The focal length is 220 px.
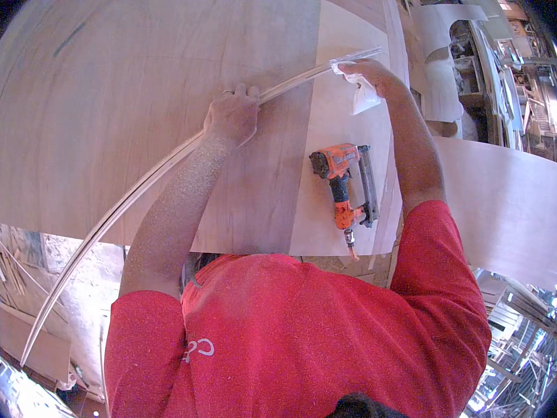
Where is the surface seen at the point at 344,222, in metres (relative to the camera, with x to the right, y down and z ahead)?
(0.155, 0.030, 0.489)

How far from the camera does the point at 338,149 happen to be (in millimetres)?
435

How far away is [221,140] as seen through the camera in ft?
1.047

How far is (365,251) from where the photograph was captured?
0.587 metres

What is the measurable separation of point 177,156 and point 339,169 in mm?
324

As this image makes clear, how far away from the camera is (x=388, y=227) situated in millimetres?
606

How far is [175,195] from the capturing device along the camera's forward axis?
0.852 feet

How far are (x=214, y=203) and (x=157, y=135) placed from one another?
0.188m

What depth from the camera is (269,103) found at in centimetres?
42.4

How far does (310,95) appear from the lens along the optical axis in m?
0.447

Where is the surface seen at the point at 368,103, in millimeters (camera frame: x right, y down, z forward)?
(206, -242, 416)

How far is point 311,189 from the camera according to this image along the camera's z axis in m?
0.492

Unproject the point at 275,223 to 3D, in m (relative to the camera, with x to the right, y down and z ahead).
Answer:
(-0.007, 0.033, 0.479)

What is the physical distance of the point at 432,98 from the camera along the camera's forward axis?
1514 millimetres
